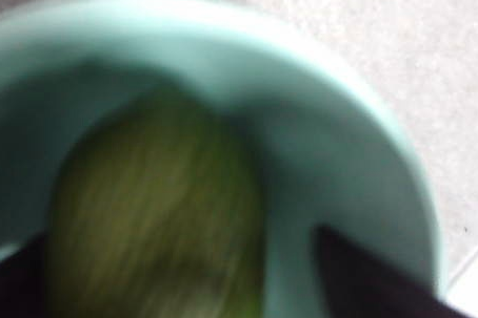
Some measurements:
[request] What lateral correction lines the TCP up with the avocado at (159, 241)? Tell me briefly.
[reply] 6 millimeters to the left.
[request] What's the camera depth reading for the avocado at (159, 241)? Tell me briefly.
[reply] Depth: 90 millimeters.
